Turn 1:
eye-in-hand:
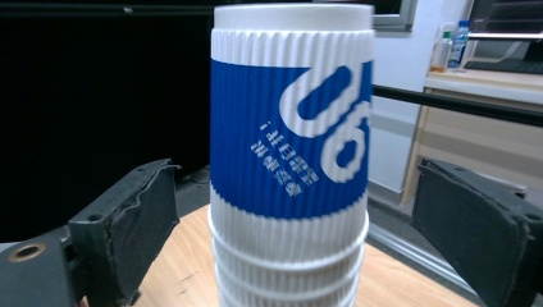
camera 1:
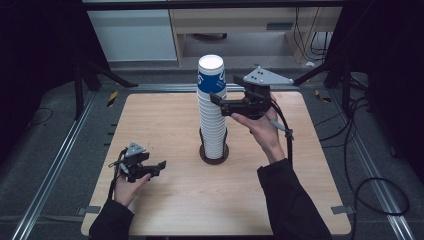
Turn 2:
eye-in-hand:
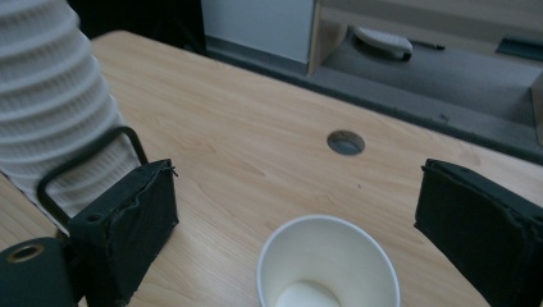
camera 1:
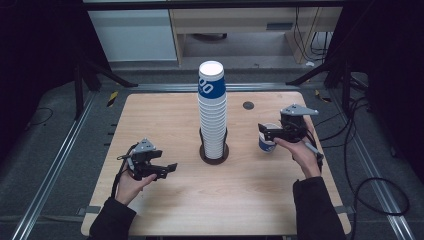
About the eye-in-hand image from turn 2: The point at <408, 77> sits 1.73 metres from the camera.
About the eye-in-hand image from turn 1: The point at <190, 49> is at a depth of 1.32 metres.
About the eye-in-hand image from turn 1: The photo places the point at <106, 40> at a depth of 1.09 metres.
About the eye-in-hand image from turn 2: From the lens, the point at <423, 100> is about 1.56 metres away.
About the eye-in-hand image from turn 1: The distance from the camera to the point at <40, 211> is 1.16 metres.
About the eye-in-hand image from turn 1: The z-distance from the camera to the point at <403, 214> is 1.59 metres.
